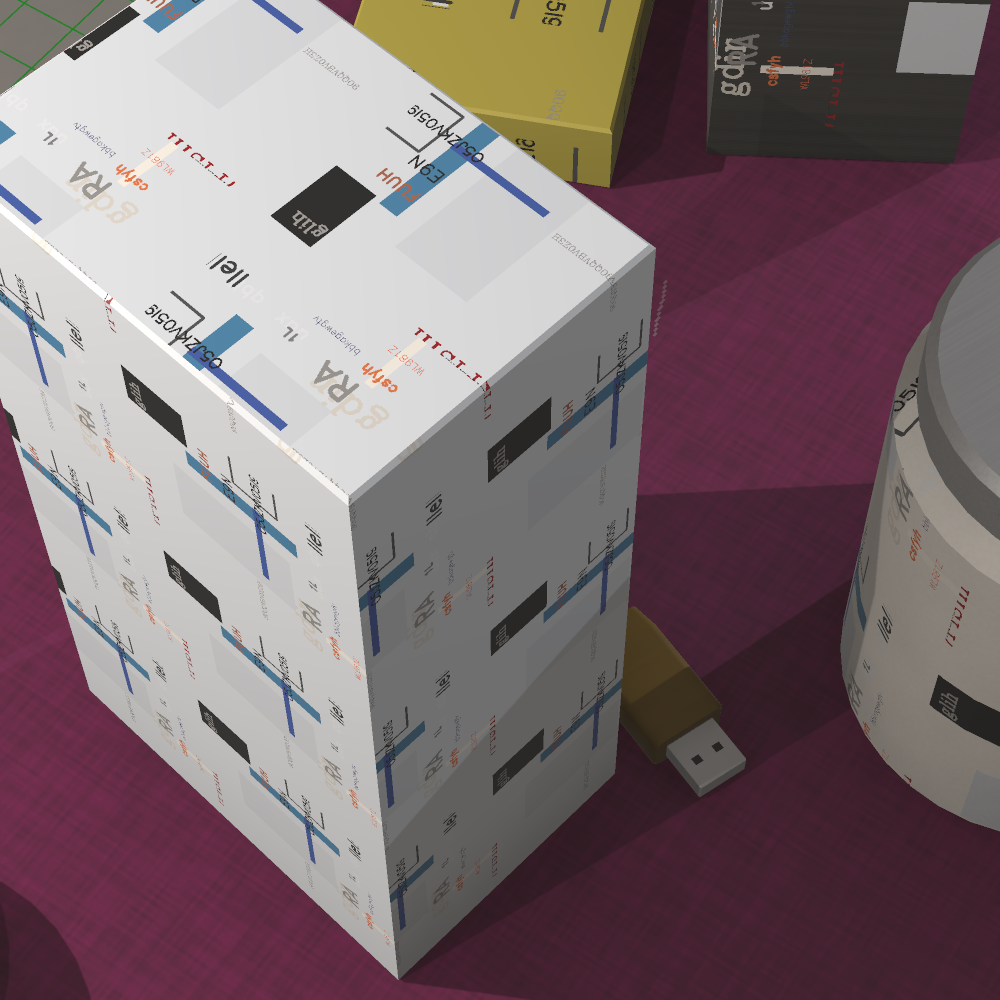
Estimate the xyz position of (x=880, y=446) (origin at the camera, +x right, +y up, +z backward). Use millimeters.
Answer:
(87, 12, -558)

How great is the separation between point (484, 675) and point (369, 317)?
0.284ft

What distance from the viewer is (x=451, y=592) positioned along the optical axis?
0.387 meters

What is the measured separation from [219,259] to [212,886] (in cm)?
17.9

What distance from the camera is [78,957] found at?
49.2 cm

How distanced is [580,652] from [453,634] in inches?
2.23

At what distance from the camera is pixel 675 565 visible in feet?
1.775

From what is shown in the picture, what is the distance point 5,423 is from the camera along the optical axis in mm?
563

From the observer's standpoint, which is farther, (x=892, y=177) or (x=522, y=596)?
(x=892, y=177)

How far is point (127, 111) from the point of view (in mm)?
379

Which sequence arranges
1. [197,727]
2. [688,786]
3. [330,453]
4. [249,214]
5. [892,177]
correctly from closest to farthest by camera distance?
[330,453]
[249,214]
[197,727]
[688,786]
[892,177]

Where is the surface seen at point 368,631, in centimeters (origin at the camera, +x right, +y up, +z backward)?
(-2.0, -2.0, -37.2)

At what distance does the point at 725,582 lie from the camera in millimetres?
539

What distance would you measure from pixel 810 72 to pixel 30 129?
0.829 feet

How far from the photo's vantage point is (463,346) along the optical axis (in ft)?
1.162

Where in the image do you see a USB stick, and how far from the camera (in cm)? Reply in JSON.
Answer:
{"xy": [673, 709], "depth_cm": 51.0}

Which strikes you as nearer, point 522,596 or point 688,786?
point 522,596

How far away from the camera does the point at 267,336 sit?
0.355 metres
